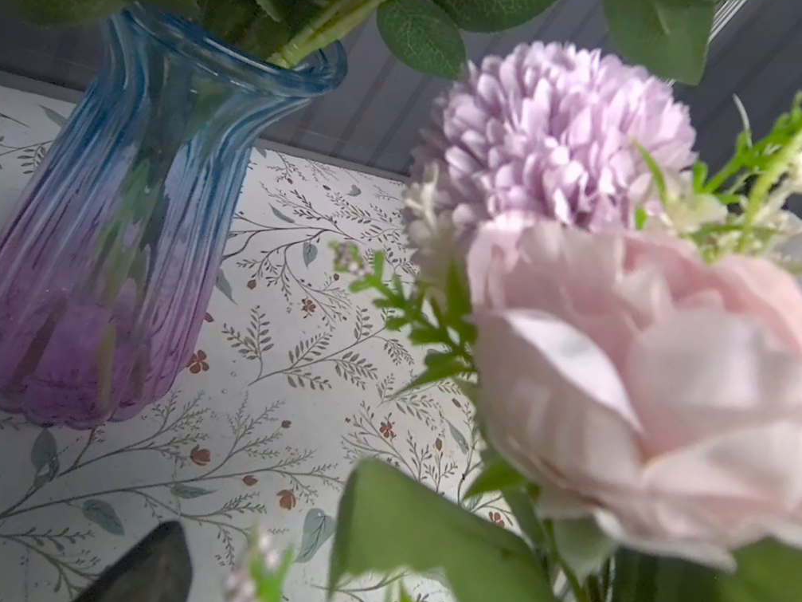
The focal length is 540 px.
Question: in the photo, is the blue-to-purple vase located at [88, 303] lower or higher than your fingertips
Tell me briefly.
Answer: The blue-to-purple vase located at [88, 303] is higher in the photo.

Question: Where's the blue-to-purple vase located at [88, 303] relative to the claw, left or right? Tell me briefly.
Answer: Hmm, left.

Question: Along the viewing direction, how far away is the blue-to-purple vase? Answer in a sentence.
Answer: The blue-to-purple vase sits about 242 mm away.

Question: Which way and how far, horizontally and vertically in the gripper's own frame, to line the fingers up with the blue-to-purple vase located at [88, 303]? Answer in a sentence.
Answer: It's 162 mm to the left and 44 mm down in the gripper's frame.

